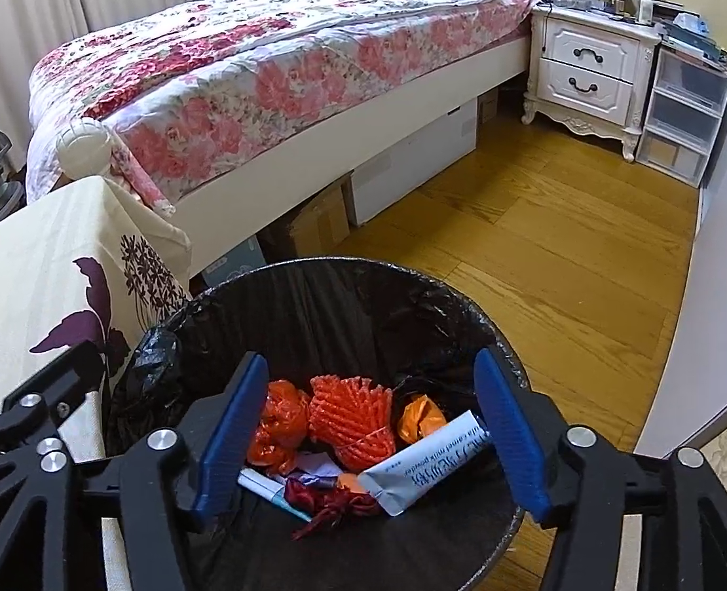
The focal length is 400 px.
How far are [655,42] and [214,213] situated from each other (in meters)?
1.554

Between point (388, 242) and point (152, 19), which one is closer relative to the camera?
point (388, 242)

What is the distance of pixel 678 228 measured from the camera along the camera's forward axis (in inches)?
42.01

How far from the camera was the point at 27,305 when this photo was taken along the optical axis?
0.689 ft

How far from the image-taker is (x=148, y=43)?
0.870 meters

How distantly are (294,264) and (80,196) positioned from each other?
0.221m

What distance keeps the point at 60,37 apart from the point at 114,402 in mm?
2896

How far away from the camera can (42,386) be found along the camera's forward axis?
0.314 feet

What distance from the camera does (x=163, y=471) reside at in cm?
6.6

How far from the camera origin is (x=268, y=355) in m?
0.313

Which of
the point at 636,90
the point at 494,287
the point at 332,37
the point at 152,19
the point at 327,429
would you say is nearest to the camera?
the point at 327,429

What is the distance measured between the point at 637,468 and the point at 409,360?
25.7 cm

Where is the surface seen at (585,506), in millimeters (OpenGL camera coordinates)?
(36, -36, -53)

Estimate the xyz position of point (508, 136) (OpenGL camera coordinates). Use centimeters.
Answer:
(61.1, 65.7, -151.8)

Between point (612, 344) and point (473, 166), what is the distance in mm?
831

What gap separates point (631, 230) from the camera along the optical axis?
3.562 ft

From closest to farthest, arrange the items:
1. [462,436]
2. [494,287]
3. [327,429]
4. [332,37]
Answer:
[462,436] < [327,429] < [332,37] < [494,287]

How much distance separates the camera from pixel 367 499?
26.0 centimetres

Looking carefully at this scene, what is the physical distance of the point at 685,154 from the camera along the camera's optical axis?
1164mm

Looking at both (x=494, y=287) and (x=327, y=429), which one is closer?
(x=327, y=429)

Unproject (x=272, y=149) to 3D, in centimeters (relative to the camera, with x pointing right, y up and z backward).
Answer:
(-18.7, 29.5, -77.1)

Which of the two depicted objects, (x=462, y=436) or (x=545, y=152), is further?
(x=545, y=152)

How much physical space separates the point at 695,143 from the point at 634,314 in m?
0.901
